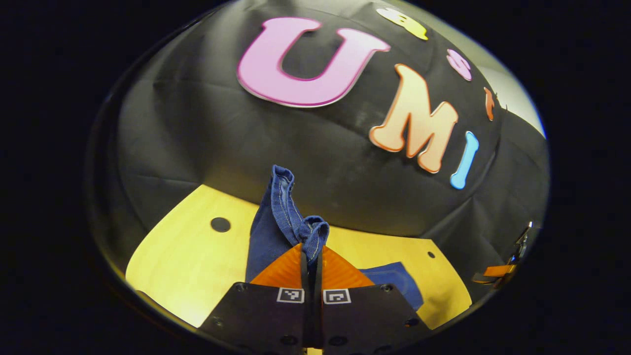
Q: How far from the camera would you say the spot at pixel (323, 251) is? Give it in centimeters.
A: 12.2
Q: What's the depth to the spot at pixel (228, 279)? Give it in centimeters.
A: 21.4
Q: Compare the depth of the spot at pixel (392, 219) and the spot at pixel (345, 144). Which is farther?
A: spot at pixel (392, 219)
Q: Depth to the spot at pixel (447, 186), please. Give it in centimeters.
A: 46.4
